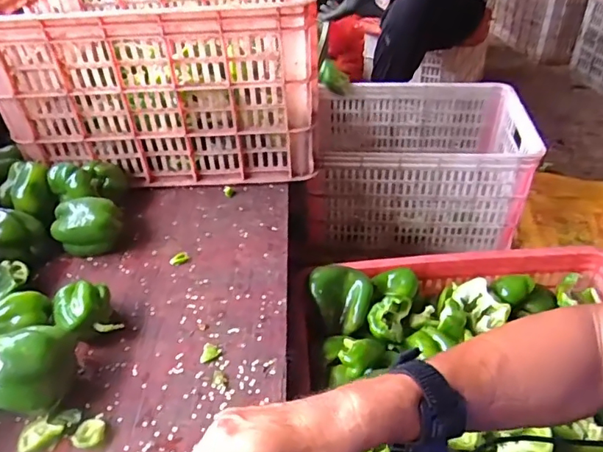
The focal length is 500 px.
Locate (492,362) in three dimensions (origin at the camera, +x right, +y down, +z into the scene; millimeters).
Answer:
(142, 102, 367)

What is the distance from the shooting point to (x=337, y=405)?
0.332 m

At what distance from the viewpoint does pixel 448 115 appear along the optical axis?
50.03 inches

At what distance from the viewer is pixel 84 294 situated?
583 millimetres

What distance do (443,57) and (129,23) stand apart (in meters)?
1.112

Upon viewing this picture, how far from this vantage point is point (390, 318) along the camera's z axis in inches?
27.63

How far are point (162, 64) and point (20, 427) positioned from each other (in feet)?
1.634

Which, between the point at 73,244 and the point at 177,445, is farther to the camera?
the point at 73,244

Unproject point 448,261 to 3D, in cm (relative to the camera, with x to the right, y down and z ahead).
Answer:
(23.1, 5.6, 77.8)

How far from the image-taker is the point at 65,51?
0.707m

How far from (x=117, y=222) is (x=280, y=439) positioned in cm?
50.0

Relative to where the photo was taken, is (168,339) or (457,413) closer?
(457,413)

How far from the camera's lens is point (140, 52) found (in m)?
0.708

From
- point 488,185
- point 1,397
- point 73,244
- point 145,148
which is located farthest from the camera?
point 488,185

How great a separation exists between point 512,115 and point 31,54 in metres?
0.957

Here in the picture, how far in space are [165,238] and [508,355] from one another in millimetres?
519

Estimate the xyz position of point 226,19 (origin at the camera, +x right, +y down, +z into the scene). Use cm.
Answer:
(-10.0, -27.5, 67.2)

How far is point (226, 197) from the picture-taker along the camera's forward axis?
81.1cm

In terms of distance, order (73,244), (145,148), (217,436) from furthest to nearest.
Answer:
(145,148), (73,244), (217,436)

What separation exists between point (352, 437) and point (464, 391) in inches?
3.67

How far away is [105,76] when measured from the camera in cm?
73.0

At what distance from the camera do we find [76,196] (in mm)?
725

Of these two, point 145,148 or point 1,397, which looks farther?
point 145,148
